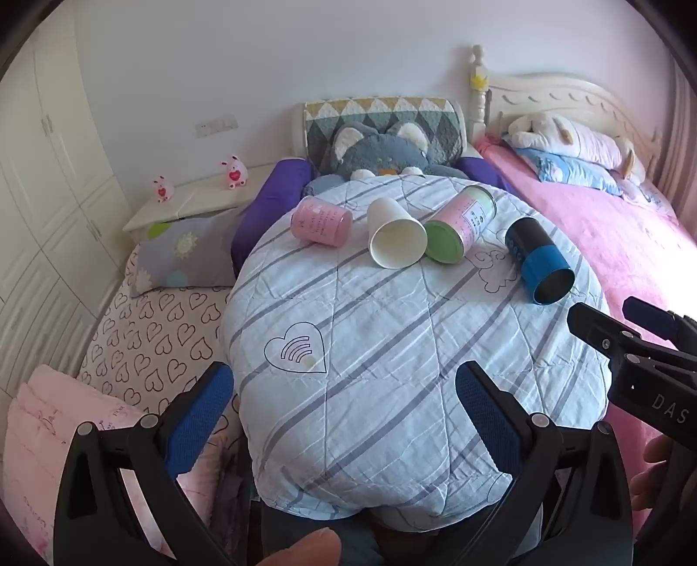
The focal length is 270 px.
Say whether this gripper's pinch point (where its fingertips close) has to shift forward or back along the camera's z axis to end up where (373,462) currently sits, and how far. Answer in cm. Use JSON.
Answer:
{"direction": "forward", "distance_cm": 5.9}

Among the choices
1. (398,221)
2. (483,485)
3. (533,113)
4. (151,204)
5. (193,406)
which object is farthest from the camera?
(151,204)

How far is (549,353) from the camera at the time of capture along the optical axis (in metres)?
0.223

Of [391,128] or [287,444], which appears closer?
[287,444]

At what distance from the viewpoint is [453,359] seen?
24.5 cm

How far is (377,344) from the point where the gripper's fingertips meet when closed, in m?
0.143

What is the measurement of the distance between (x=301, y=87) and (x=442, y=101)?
25.58 inches

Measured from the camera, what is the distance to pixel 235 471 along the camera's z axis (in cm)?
53.9

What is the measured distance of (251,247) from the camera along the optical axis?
0.685m

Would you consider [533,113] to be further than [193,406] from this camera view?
Yes

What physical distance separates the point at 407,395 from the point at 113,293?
6.326ft

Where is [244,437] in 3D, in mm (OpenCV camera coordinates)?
(-273, 421, 626)

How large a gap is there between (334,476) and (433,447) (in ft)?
0.291

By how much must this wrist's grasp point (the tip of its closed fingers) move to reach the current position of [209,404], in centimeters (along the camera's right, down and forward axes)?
(-4.9, 0.9, -4.6)

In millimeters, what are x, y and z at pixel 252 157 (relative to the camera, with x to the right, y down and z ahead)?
(-478, -686, 1255)

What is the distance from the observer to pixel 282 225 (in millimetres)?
435

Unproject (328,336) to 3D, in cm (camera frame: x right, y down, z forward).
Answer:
(-1.5, 5.2, 27.9)

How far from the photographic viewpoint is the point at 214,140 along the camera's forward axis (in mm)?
1177

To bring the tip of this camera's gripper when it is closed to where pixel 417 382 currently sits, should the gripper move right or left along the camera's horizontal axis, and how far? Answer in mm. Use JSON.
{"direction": "right", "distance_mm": 70}

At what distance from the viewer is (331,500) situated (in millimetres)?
212

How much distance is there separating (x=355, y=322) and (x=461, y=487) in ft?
0.661

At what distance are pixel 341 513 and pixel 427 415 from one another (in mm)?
229

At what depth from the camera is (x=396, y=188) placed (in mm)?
485

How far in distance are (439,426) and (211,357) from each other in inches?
29.90

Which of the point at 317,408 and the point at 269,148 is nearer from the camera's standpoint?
the point at 317,408

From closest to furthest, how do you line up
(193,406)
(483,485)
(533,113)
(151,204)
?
1. (193,406)
2. (483,485)
3. (533,113)
4. (151,204)

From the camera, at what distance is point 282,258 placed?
1.218 feet
